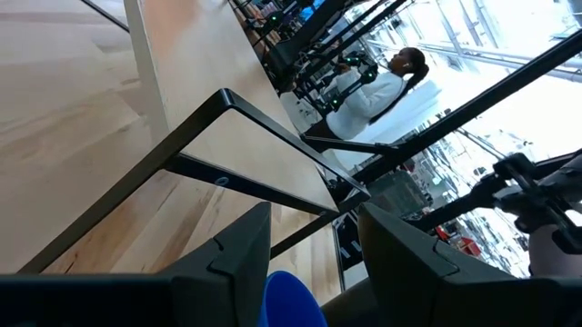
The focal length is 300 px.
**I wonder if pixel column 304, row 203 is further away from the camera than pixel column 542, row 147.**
no

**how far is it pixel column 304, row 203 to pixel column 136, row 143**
Straight line: 22 cm.

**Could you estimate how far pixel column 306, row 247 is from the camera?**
The camera is 55 cm from pixel column 306, row 247.

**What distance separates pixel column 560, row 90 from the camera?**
295 cm from the camera.

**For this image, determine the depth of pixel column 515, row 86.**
Approximately 67 cm.

